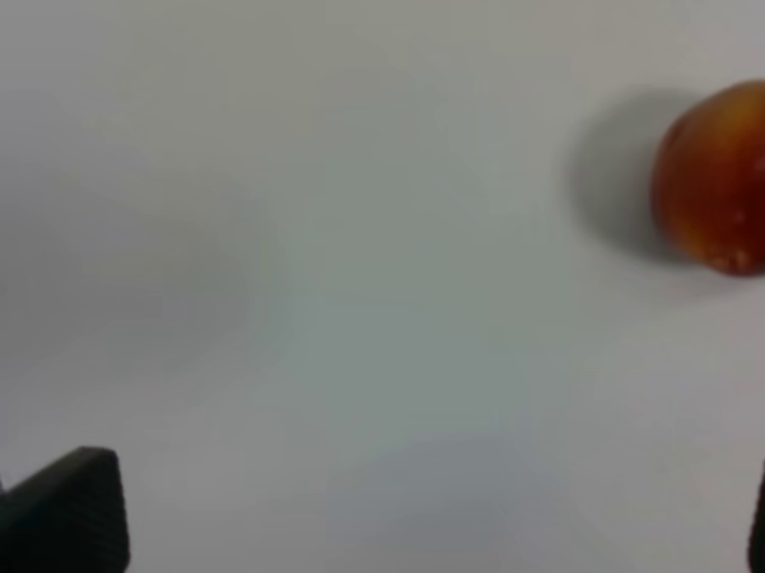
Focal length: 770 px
side-to-side offset of the apple from fingertips
Right by 11.4cm.

What is the remaining forward travel for the fingers to reach the apple?
17.9cm.

